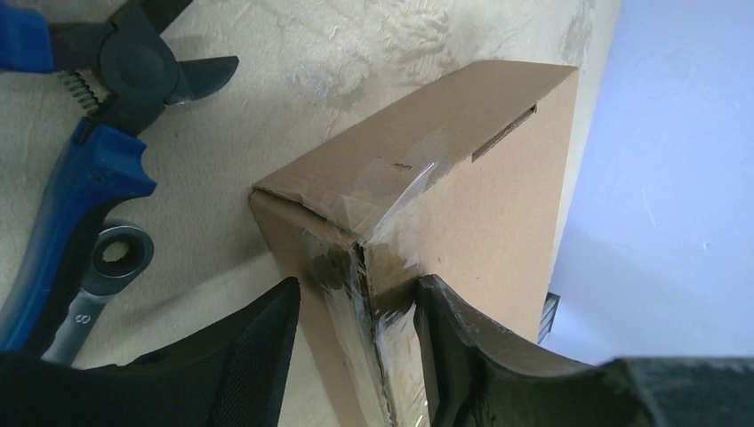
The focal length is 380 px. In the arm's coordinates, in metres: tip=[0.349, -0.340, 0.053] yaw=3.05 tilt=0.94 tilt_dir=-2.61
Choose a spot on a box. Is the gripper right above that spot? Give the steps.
Box: at (422, 196)
Spot straight below the gripper: (362, 279)
Offset right in the picture ≈ 0.005 m
Offset up in the picture ≈ 0.037 m
Picture right, in the arm's axes = (cos(yaw), sin(yaw)) = (cos(3.05), sin(3.05)) = (-0.996, 0.091)
Picture up, in the arm's axes = (-sin(yaw), cos(yaw)) = (-0.091, -0.996)
Move = offset right × picture right + offset up × picture up = 0.005 × (-0.996, 0.091) + 0.037 × (-0.091, -0.996) = (-0.008, -0.036) m
Target = tip + move = (0.349, -0.340) + (-0.008, -0.036) = (0.341, -0.376) m
Distance to move = √((-0.008)² + (-0.036)²) = 0.037 m
Lined up (within 0.02 m)? 0.037 ≥ 0.02, so no
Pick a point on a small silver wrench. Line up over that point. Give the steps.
Small silver wrench: at (124, 248)
Spot straight below the gripper: (362, 279)
Offset right in the picture ≈ -0.066 m
Offset up in the picture ≈ 0.023 m
Picture right, in the arm's axes = (cos(yaw), sin(yaw)) = (cos(3.05), sin(3.05)) = (-0.996, 0.091)
Picture up, in the arm's axes = (-sin(yaw), cos(yaw)) = (-0.091, -0.996)
Move = offset right × picture right + offset up × picture up = -0.066 × (-0.996, 0.091) + 0.023 × (-0.091, -0.996) = (0.064, -0.029) m
Target = tip + move = (0.349, -0.340) + (0.064, -0.029) = (0.413, -0.369) m
Distance to move = √(0.064² + (-0.029)²) = 0.070 m
Lined up before the move (within 0.02 m)? 0.070 ≥ 0.02, so no
